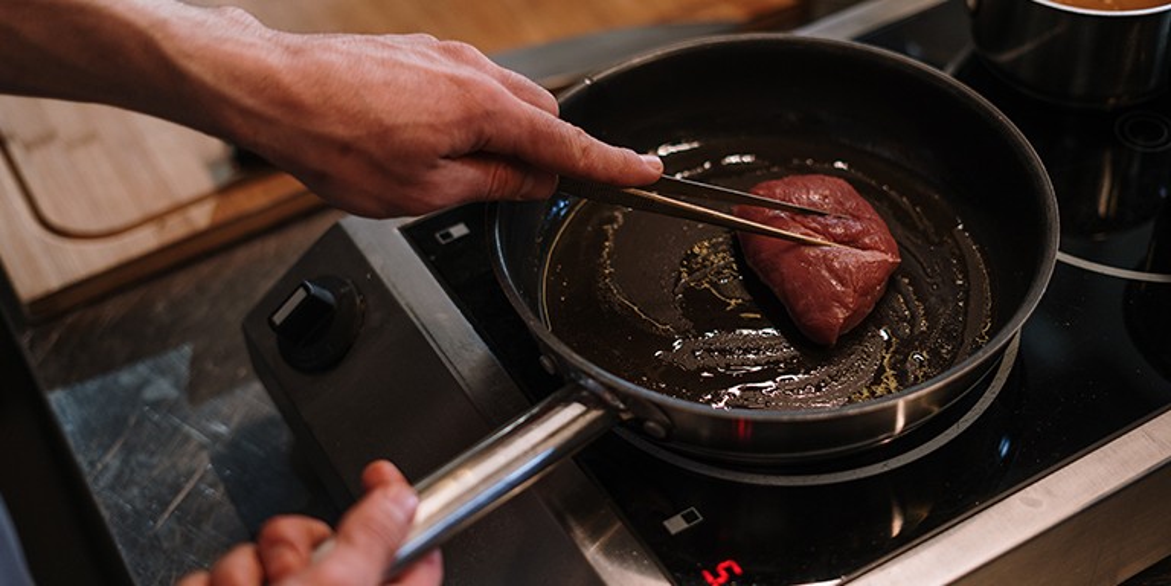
(1) Which one is less deep in the scene, the pan handle near 500,469 or the frying pan near 705,295?
Solution: pan handle
(2) If I'm looking through this camera, how far away is the metal tongs near 686,209 (inches)? Leave out the unit.
Solution: 34.3
(3) So how far away from us is the piece of red meat near 822,267 in this picture (inches)? Leave out the unit.
Solution: 35.0
(4) What's the distance from my viewpoint to the spot at 804,78 (inches)? Leave out the unit.
Solution: 38.6
(5) distance from camera to the spot at 882,31 (inches)? Leave out the unit.
Solution: 42.3
